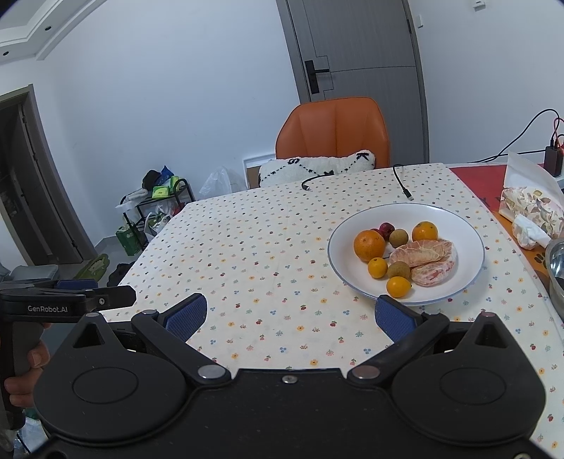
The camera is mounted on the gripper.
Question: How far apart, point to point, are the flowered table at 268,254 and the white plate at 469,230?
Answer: 310 millimetres

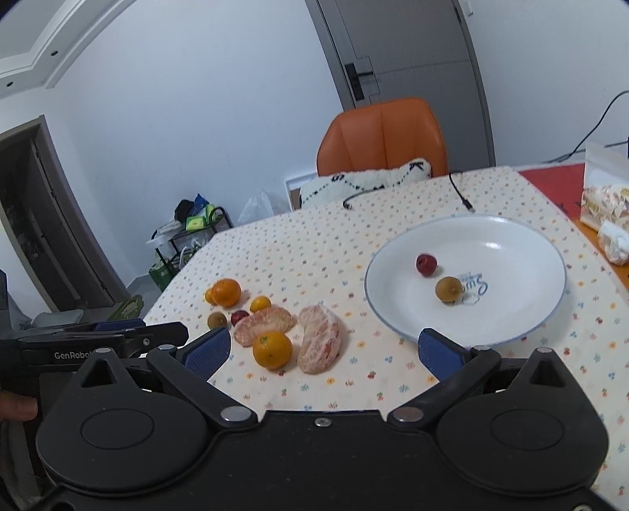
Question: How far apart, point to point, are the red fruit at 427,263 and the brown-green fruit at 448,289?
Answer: 50 millimetres

